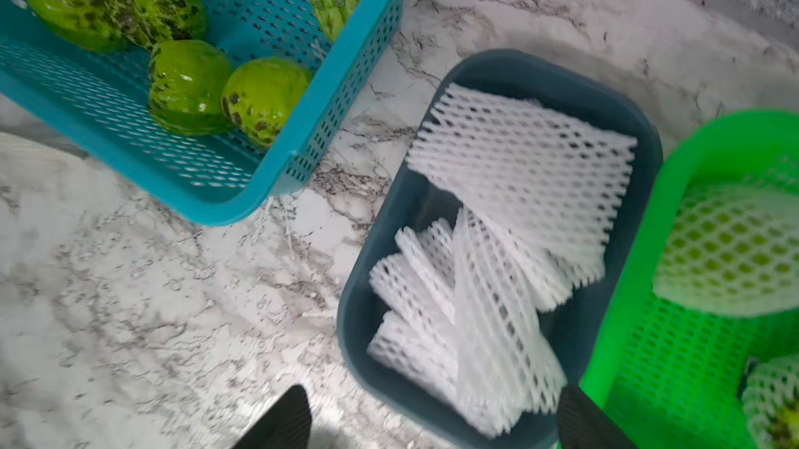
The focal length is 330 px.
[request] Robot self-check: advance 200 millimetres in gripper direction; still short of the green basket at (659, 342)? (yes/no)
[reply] No.
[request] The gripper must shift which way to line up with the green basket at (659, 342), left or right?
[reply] right
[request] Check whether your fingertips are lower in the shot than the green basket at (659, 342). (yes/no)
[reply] Yes.
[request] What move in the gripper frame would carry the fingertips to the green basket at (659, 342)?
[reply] 174 millimetres to the right, 113 millimetres down, 135 millimetres forward.
